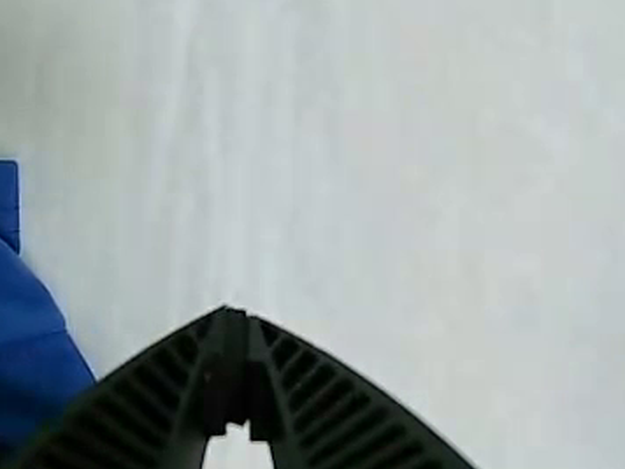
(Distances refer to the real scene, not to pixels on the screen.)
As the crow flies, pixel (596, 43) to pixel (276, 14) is 7.6 centimeters.
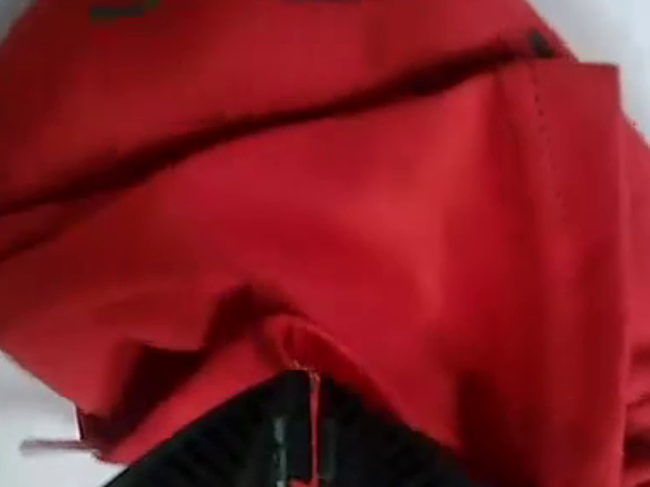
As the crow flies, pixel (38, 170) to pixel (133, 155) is 1.7 centimeters.
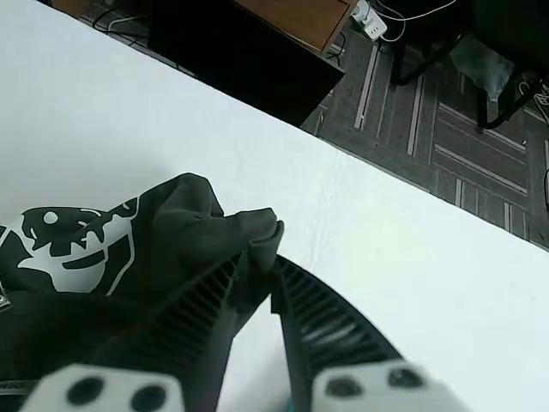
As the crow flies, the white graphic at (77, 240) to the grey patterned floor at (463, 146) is 154.2 centimeters.
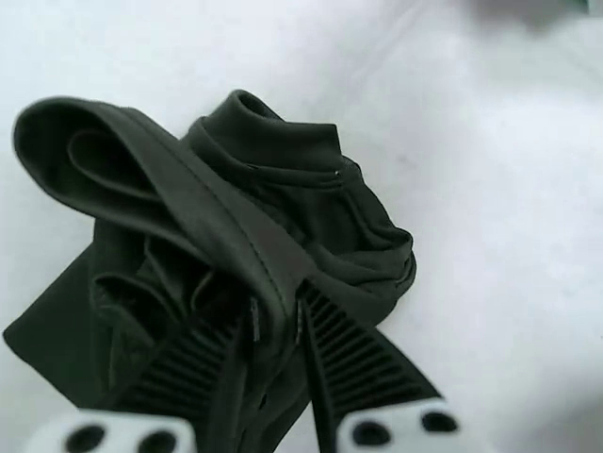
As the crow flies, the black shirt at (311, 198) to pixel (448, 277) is 7.6 centimeters.
